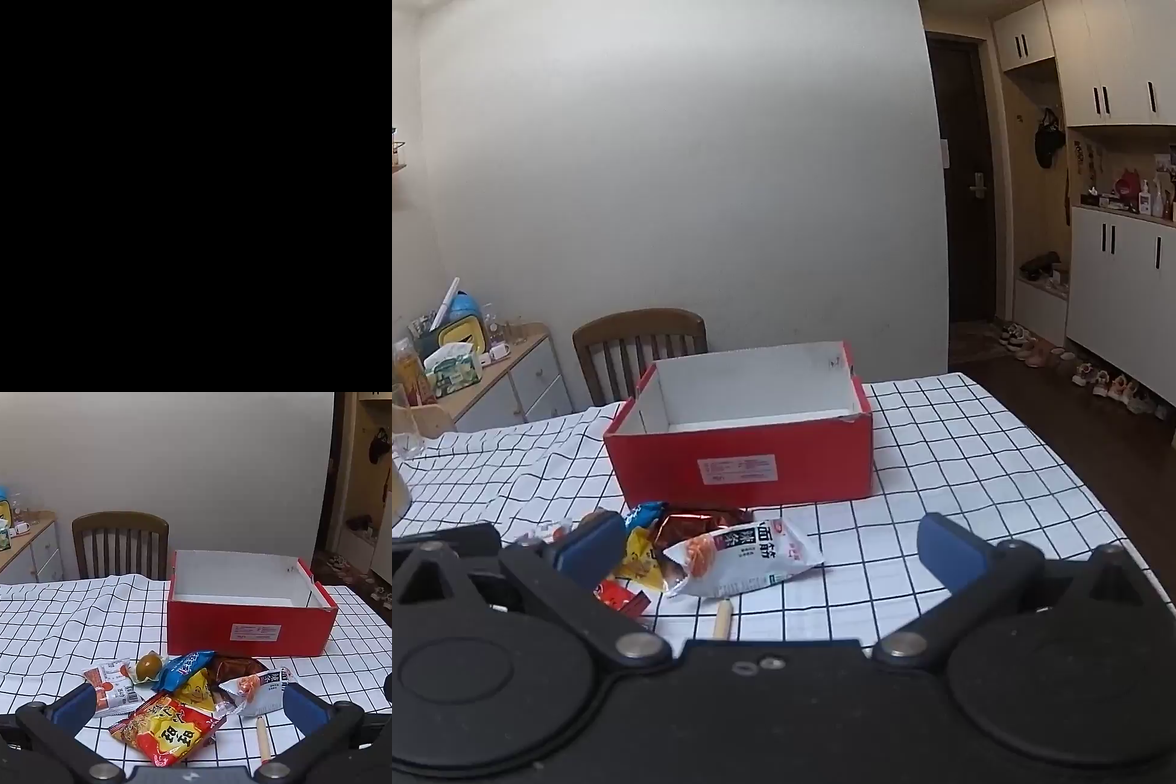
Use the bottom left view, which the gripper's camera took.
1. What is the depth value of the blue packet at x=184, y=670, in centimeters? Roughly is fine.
38 centimeters
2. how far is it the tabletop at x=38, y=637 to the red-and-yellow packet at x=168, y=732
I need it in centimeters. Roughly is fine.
34 centimeters
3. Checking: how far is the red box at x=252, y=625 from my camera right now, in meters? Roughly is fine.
0.45 meters
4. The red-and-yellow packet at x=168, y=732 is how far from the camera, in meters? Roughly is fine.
0.30 meters
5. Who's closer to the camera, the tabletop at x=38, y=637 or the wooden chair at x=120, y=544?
the tabletop
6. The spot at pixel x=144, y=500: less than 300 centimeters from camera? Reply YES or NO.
YES
